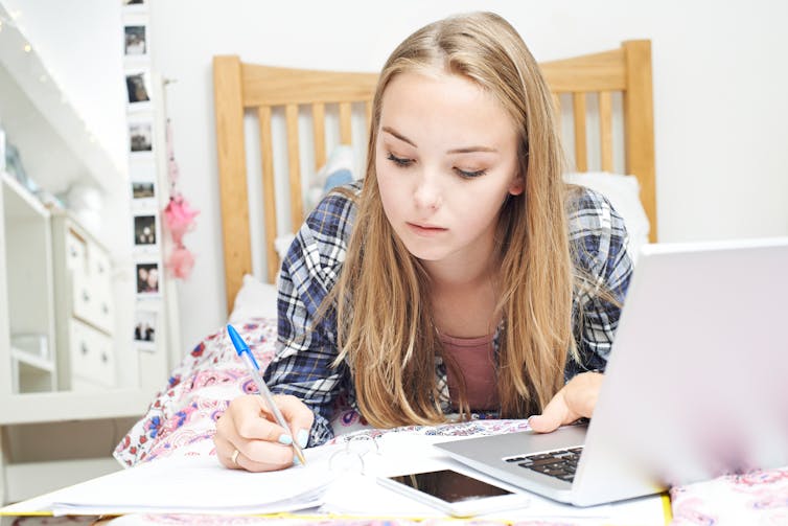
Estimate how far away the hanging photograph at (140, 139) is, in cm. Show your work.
Opposite edges: (141, 122), (141, 152)
Physical span parallel to the image plane: about 6.8 cm
Apparent span = 152 - 122 = 30 px
Focal length: about 940 px
Distance from the camera = focal length * physical span / apparent span = 940 * 6.8 / 30 = 213.1 cm
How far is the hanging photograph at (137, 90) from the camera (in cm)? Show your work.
Opposite edges: (137, 72), (137, 104)
Physical span parallel to the image plane: about 7.2 cm
Apparent span = 104 - 72 = 32 px
Distance from the camera = focal length * physical span / apparent span = 940 * 7.2 / 32 = 211.5 cm
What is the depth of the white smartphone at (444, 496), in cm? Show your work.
Opposite edges: (379, 479), (527, 504)
Physical span parallel to the image plane: about 10.5 cm
Apparent span = sqrt((527 - 379)^2 + (504 - 479)^2) = 150 px
Distance from the camera = focal length * physical span / apparent span = 940 * 10.5 / 150 = 65.8 cm
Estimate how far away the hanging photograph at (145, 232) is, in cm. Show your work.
Opposite edges: (145, 215), (145, 246)
Physical span parallel to the image plane: about 7.1 cm
Apparent span = 246 - 215 = 31 px
Distance from the camera = focal length * physical span / apparent span = 940 * 7.1 / 31 = 215.3 cm
